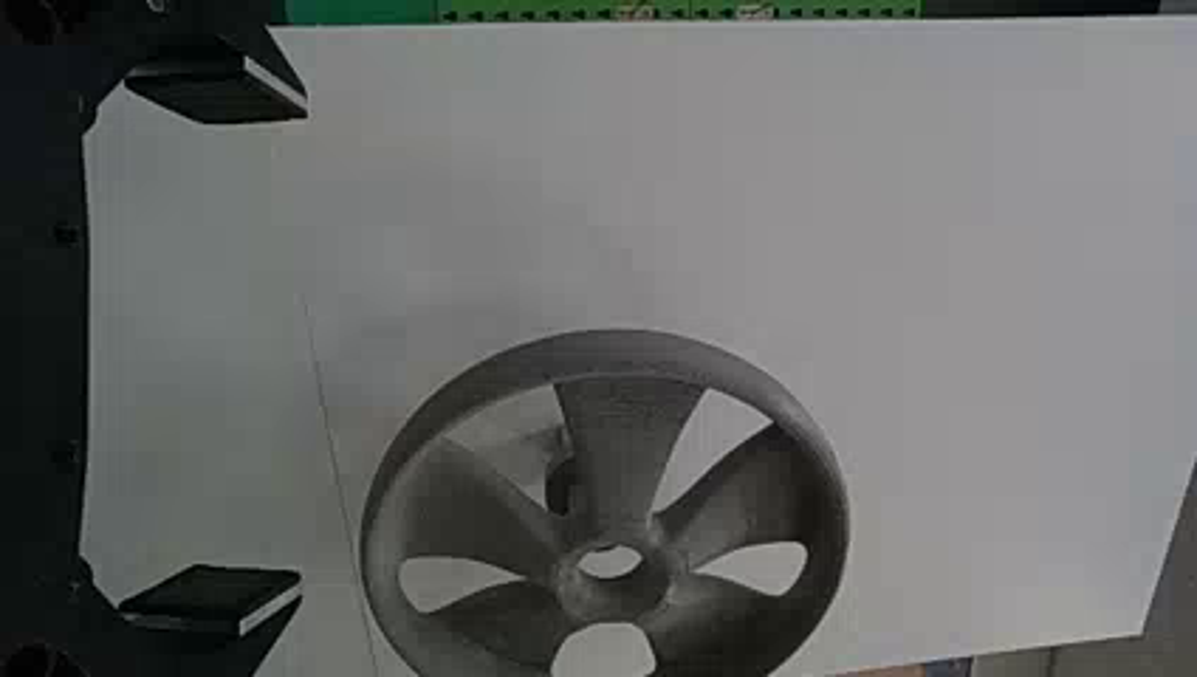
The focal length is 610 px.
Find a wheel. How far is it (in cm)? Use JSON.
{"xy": [684, 607], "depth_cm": 40.0}
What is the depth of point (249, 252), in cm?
42.0
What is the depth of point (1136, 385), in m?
0.544
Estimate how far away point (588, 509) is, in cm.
36.0
